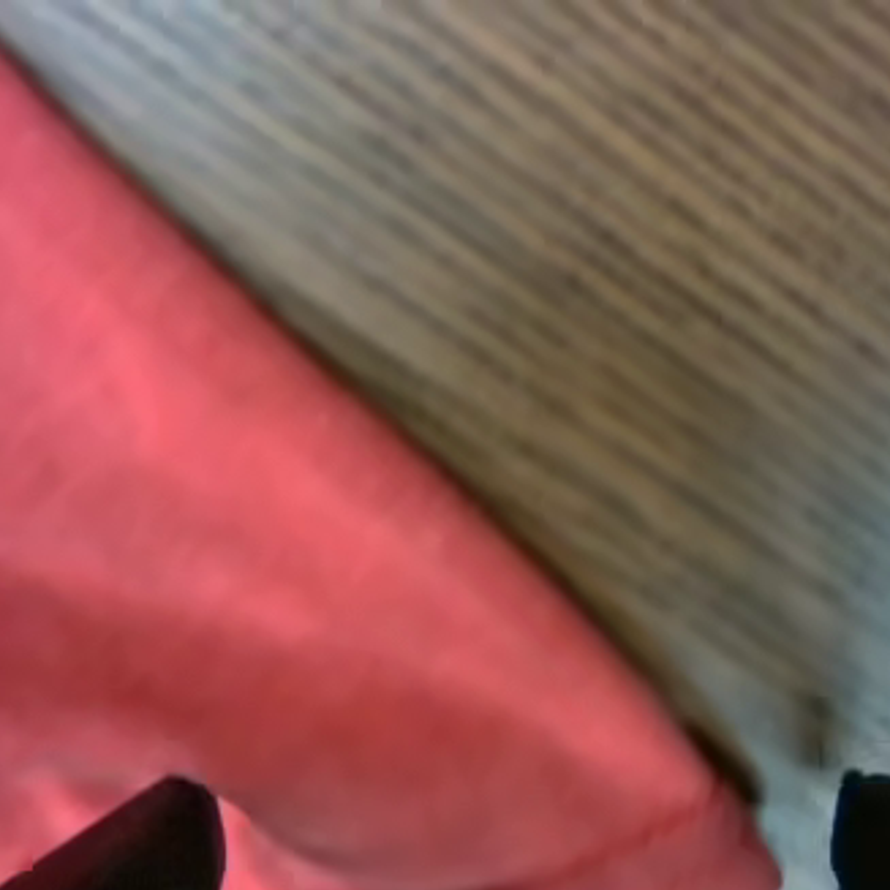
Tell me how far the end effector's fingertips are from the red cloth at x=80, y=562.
5.7cm

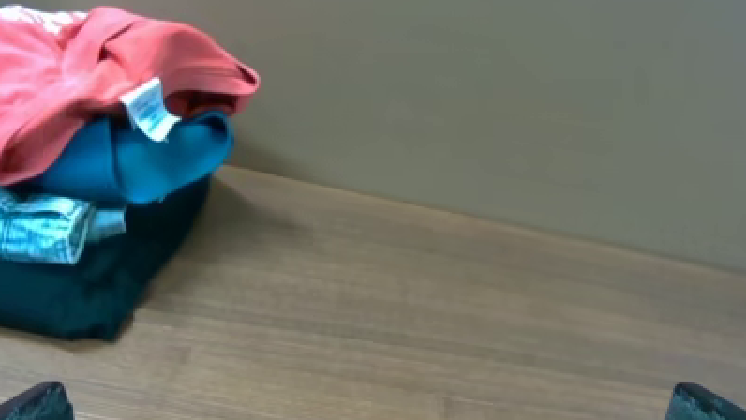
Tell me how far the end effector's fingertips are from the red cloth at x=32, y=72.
38.9cm

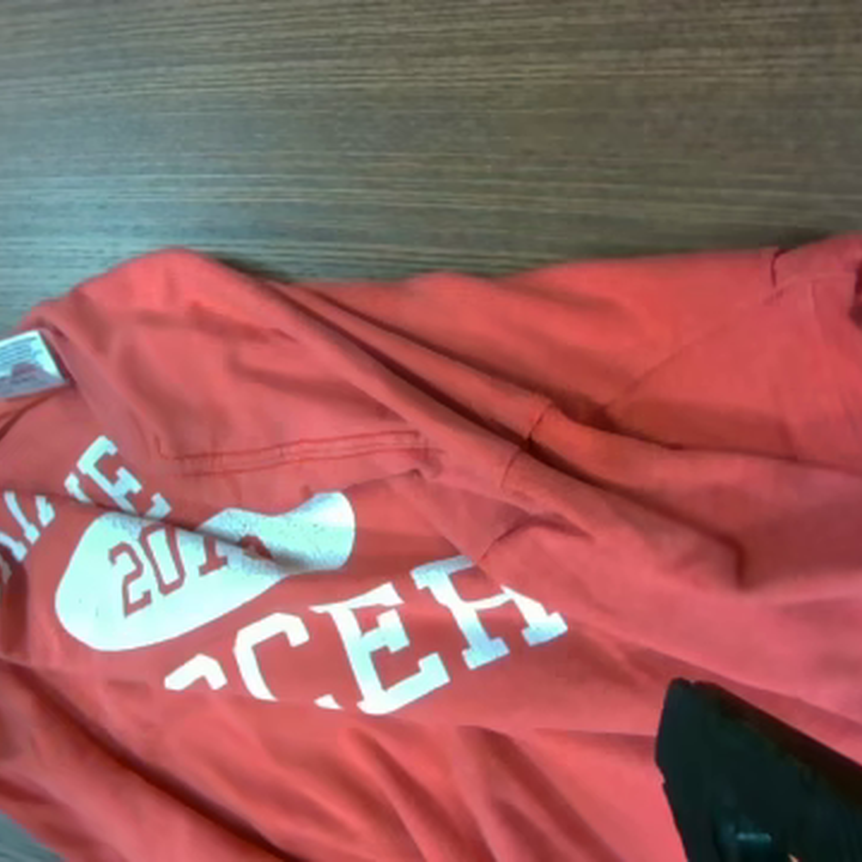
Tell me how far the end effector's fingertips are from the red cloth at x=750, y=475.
19.7cm

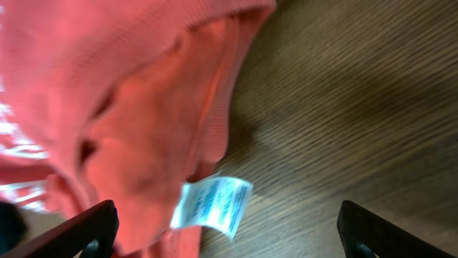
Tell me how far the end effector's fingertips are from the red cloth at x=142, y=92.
6.2cm

